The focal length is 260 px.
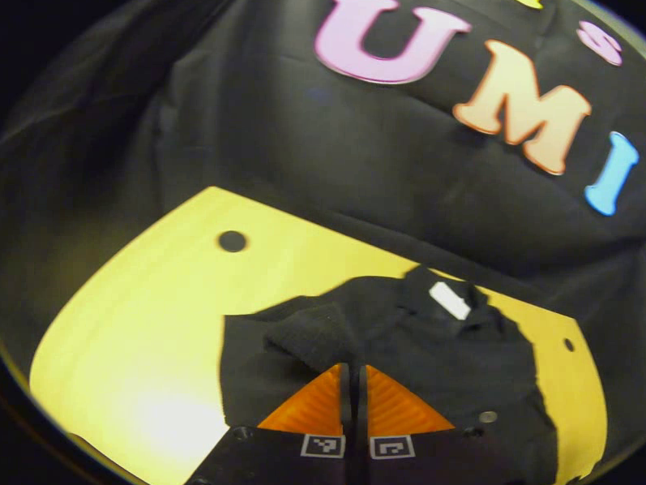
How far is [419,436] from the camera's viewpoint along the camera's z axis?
0.06 meters

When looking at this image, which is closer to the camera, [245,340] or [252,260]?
[245,340]

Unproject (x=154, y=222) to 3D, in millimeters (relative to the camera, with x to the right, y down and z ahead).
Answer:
(-561, -74, 714)

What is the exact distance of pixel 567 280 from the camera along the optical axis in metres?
0.61

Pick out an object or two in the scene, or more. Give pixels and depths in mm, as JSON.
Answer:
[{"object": "yellow tabletop", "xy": [147, 307], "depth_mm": 269}, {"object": "black garment", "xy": [455, 356], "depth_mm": 307}]

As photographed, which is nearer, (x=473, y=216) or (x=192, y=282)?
(x=192, y=282)

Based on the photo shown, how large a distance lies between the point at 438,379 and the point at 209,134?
2.577 ft

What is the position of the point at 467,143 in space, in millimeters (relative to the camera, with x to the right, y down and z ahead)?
(321, -261, 480)

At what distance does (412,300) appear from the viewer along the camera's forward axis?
384 millimetres

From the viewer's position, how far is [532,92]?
0.34 m

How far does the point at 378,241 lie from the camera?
2.276ft

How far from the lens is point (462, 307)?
1.289 feet

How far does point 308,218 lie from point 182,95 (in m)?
0.55

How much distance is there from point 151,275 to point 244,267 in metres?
0.15

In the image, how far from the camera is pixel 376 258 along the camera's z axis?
0.49 metres

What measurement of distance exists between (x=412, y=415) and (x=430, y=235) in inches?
24.97

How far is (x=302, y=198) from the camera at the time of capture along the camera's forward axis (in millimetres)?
663

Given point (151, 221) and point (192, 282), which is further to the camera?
point (151, 221)
